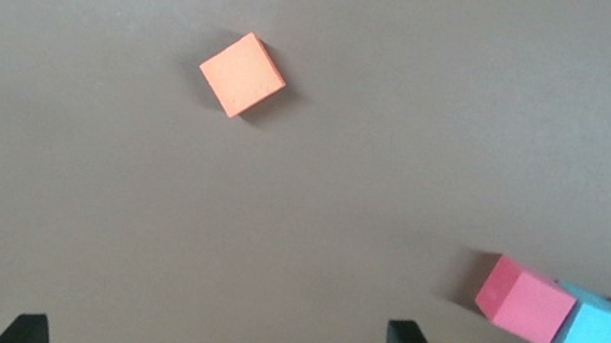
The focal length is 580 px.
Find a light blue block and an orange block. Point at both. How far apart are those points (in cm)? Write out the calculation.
Light blue block: pixel (596, 334), depth ≈ 54.9 cm
Orange block: pixel (241, 74), depth ≈ 55.8 cm
Difference in the image plane ≈ 42.5 cm
Depth difference = 55.8 - 54.9 = 0.9 cm
Straight-line distance = √(difference in the image plane² + depth difference²) = √(42.5² + 0.9²) = 42.5 cm
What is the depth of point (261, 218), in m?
0.632
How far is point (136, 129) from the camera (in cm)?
63.3
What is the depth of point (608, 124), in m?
0.589
